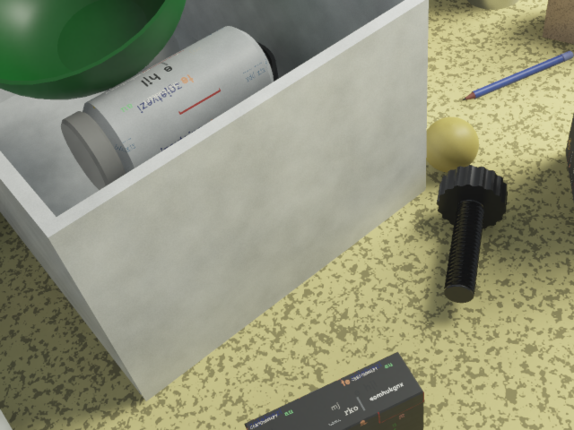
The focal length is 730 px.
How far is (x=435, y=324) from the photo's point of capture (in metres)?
0.484

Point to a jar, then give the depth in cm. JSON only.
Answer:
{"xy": [165, 104], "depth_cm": 45.9}

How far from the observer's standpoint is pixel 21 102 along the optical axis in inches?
27.64

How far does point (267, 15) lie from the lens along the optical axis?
0.587 metres

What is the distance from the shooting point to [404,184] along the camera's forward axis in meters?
0.539

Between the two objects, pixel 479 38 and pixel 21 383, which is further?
pixel 479 38

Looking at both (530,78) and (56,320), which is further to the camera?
(530,78)

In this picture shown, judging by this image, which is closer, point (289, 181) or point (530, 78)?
point (289, 181)

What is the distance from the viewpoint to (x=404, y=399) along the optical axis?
374 mm

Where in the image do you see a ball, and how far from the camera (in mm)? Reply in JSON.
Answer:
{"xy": [451, 144], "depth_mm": 541}

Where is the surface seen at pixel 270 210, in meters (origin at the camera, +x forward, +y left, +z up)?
(0.450, 0.010, 0.002)

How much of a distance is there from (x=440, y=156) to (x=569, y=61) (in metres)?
0.187

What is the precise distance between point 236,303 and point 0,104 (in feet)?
1.216

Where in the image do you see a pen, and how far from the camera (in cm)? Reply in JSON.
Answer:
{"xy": [519, 75], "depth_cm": 62.6}

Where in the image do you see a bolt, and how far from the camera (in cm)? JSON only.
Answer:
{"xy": [469, 210], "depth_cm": 50.2}

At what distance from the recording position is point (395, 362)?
0.388 m

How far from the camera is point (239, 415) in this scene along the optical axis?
1.508ft

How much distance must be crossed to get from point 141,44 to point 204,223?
0.396 ft

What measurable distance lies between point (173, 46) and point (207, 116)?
21.6 cm

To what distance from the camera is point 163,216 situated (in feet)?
1.283

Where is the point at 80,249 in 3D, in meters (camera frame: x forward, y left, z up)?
(0.365, 0.104, -0.017)
